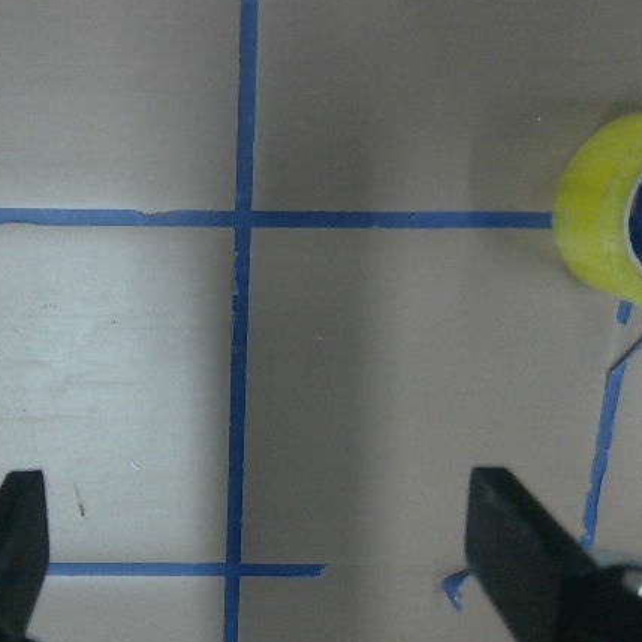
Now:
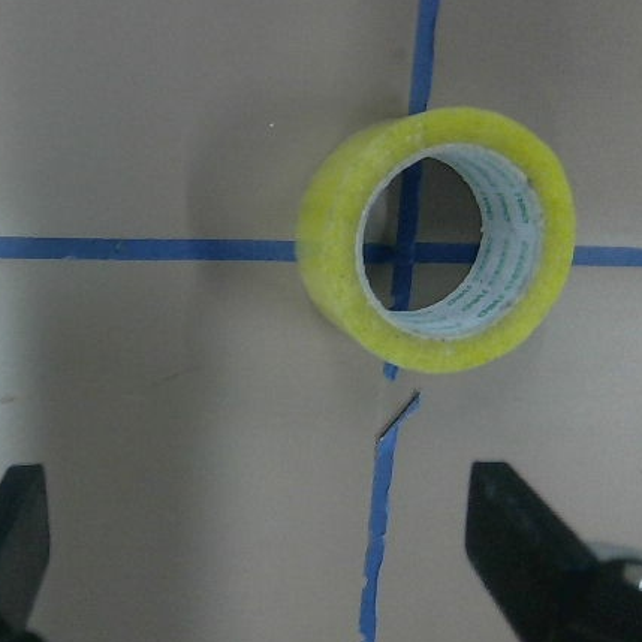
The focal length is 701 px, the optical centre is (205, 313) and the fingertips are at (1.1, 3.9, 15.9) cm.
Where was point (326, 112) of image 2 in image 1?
[584, 109]
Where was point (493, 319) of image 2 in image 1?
out of view
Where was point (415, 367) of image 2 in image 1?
out of view
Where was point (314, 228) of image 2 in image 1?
[579, 202]
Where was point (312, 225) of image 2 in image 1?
[577, 200]
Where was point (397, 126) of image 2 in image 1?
out of view
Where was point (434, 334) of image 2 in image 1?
out of view
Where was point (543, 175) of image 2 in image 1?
out of view
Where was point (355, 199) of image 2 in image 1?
[626, 181]
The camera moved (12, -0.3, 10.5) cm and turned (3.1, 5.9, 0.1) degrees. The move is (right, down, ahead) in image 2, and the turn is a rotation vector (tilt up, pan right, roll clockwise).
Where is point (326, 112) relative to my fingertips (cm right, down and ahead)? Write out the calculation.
Same point in image 1: (584, 109)
Lens distortion: small
Corrected for the turn = (584, 109) rotated by (-3.1, -5.9, -0.1) degrees = (491, 158)
Parallax in x = 491 - 326 = 165 px
Pixels from centre = 491 - 205 = 286 px
Depth = (focal length × move right - pixels from centre × move ahead) / parallax = (701 × 12 - 286 × 10.5) / 165 = (8412 - 3003) / 165 = 5409 / 165 = 32.8 cm
Right of the camera = (x - centre x) × depth / focal length = (326 - 205) × 32.8 / 701 = 5.7 cm
Down from the camera = (y - centre y) × depth / focal length = (112 - 313) × 32.8 / 701 = -9.4 cm
Offset = (right, down, depth) - fingertips = (5.7, -9.4, 32.8) - (1.1, 3.9, 15.9) = (4.6, -13.3, 16.9) cm
Between the fingers? no
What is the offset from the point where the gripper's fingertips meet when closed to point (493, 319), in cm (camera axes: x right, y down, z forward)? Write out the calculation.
Same point in image 1: out of view, so can't triangulate
Depth ≈ 30.2 cm
Right of the camera = (x - centre x) × depth / focal length = (493 - 205) × 30.2 / 701 = 12.4 cm
Down from the camera = (y - centre y) × depth / focal length = (319 - 313) × 30.2 / 701 = 0.3 cm
Offset = (right, down, depth) - fingertips = (12.4, 0.3, 30.2) - (1.1, 3.9, 15.9) = (11.3, -3.6, 14.3) cm
Between the fingers? no
